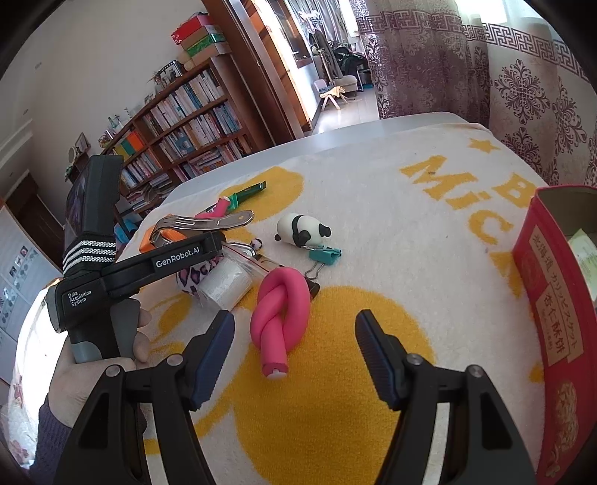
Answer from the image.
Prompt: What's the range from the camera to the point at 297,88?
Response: Estimated at 213 centimetres.

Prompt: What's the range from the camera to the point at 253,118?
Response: Estimated at 123 centimetres.

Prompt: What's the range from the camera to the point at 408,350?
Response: Estimated at 12 centimetres.

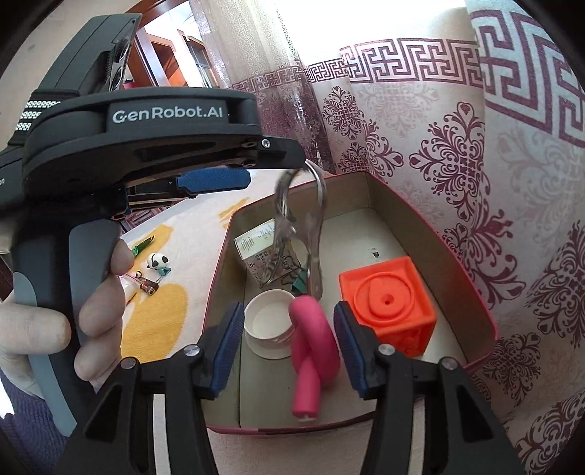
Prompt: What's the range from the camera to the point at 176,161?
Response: Estimated at 7 centimetres.

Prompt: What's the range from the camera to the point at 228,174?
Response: Estimated at 16 centimetres.

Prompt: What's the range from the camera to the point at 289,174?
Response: Estimated at 14 centimetres.

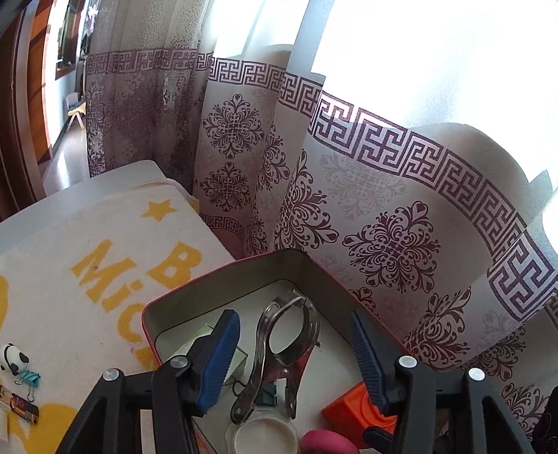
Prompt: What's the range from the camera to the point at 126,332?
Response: Estimated at 20 centimetres.

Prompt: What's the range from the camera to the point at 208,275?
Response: Estimated at 21 centimetres.

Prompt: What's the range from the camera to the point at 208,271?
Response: Estimated at 28 centimetres.

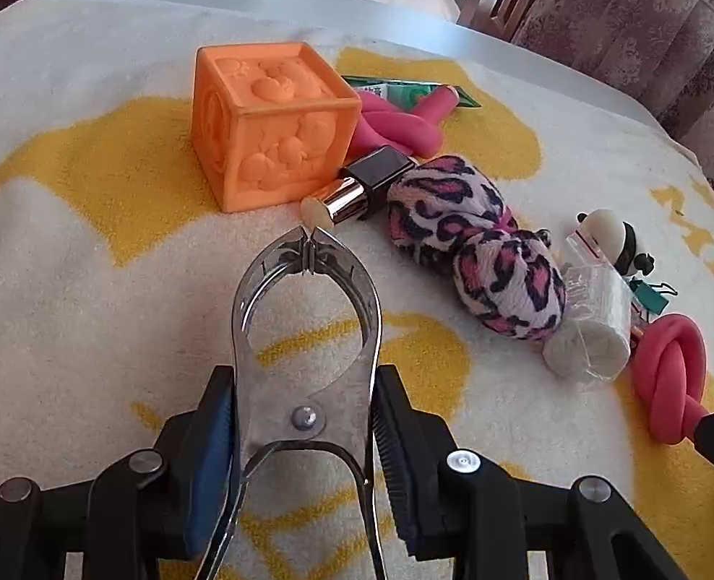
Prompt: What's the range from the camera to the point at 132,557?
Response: Estimated at 5 centimetres.

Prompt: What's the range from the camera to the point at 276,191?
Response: Estimated at 18 centimetres.

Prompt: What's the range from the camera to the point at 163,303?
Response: Estimated at 15 centimetres.

